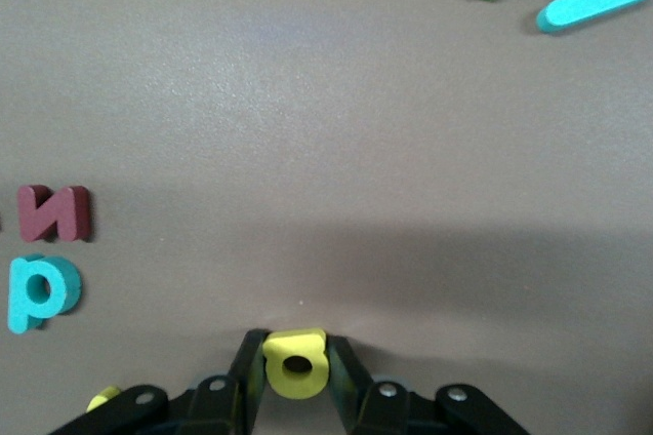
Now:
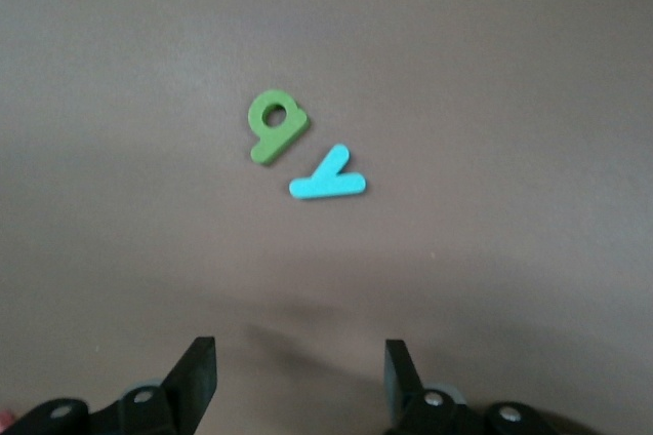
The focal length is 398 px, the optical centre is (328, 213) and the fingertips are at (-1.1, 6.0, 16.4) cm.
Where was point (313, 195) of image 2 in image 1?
[579, 19]
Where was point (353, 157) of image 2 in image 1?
out of view
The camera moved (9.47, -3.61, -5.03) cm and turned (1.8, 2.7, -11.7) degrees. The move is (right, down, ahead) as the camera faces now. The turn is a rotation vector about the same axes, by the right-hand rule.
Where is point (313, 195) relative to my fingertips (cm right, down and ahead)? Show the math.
In image 1: (579, 19)
Lens distortion: small
Without the rotation = (579, 19) rotated by (-1.8, -2.7, 11.7) degrees = (582, 90)
Parallax in x = 582 - 313 = 269 px
Pixels from centre = 582 - 328 = 254 px
Depth = (focal length * move right - pixels from centre * move ahead) / parallax = (398 * 9.47 - 254 * (-5.03)) / 269 = (3769.06 - (-1277.62)) / 269 = 5046.68 / 269 = 18.8 cm
Right of the camera = (x - centre x) * depth / focal length = (313 - 328) * 18.8 / 398 = -0.7 cm
Down from the camera = (y - centre y) * depth / focal length = (195 - 213) * 18.8 / 398 = -0.9 cm
From the fingertips = (right, down, depth) - fingertips = (-0.7, -0.9, 18.8) - (-1.1, 6.0, 16.4) = (0.4, -6.9, 2.4) cm
Would the fingertips close on that exact spot? no
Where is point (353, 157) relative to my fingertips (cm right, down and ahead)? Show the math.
In image 1: out of view, so can't triangulate
Estimated depth ~ 19.0 cm
Right of the camera = (x - centre x) * depth / focal length = (353 - 328) * 19.0 / 398 = 1.2 cm
Down from the camera = (y - centre y) * depth / focal length = (157 - 213) * 19.0 / 398 = -2.7 cm
From the fingertips = (right, down, depth) - fingertips = (1.2, -2.7, 19.0) - (-1.1, 6.0, 16.4) = (2.3, -8.7, 2.6) cm
Would the fingertips close on that exact spot? no
